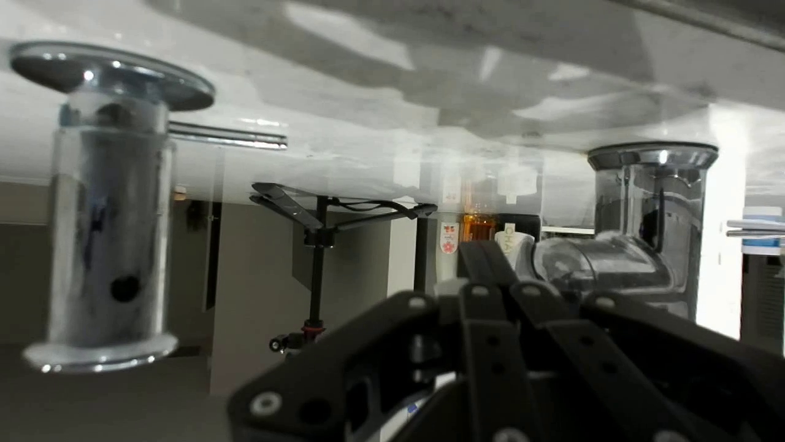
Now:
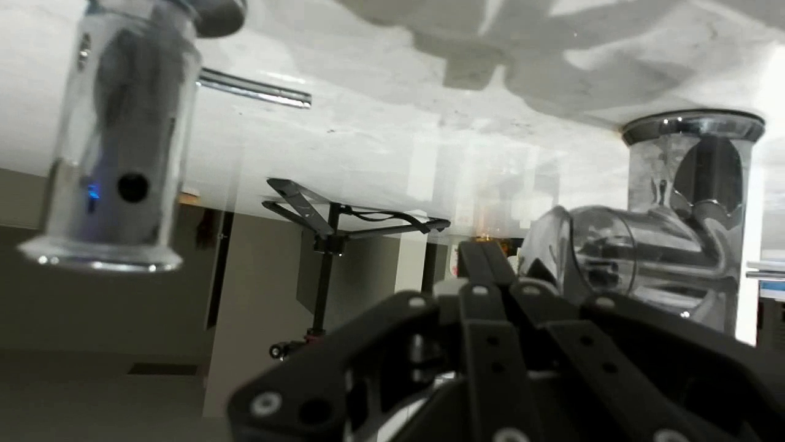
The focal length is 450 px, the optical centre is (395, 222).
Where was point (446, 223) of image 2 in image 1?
[434, 207]
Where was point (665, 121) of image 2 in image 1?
[625, 153]
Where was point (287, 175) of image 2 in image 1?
[272, 179]
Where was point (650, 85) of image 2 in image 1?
[607, 128]
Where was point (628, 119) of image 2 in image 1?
[593, 147]
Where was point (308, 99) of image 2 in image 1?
[284, 141]
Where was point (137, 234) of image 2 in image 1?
[133, 331]
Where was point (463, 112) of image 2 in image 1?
[435, 144]
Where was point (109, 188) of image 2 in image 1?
[103, 292]
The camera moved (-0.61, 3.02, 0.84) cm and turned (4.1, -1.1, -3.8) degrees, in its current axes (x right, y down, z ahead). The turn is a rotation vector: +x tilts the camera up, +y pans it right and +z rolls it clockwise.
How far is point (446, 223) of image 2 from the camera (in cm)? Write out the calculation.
Same point in image 1: (434, 207)
Lens distortion: small
Without the rotation = (434, 207) rotated by (-4.1, 1.1, 3.8) degrees = (443, 242)
Disparity in y = 242 − 223 = 19 px
Pixels from centre = 242 − 222 = 20 px
Depth = (focal length × move down − pixels from centre × move ahead) / disparity = (450 × 3.02 − 20 × 0.84) / 19 = (1359 − 16.8) / 19 = 1342.2 / 19 = 70.6 cm
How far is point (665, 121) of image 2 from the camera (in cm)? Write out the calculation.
Same point in image 1: (625, 153)
Lens distortion: small
Without the rotation = (625, 153) rotated by (-4.1, 1.1, 3.8) degrees = (637, 201)
Disparity in y = 201 − 121 = 80 px
Pixels from centre = 201 − 222 = -21 px
Depth = (focal length × move down − pixels from centre × move ahead) / disparity = (450 × 3.02 − (-21) × 0.84) / 80 = (1359 − (-17.64)) / 80 = 1376.64 / 80 = 17.2 cm
